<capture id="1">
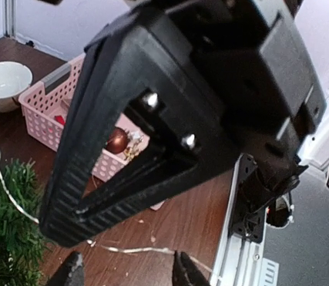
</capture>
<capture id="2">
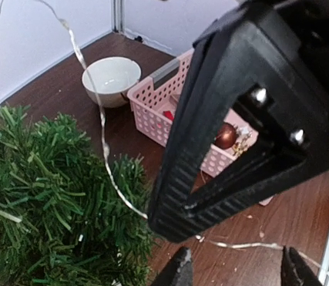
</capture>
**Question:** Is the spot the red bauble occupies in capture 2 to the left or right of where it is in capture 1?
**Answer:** right

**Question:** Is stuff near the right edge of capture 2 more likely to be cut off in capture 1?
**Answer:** no

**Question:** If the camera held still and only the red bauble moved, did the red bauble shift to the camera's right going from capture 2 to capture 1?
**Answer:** no

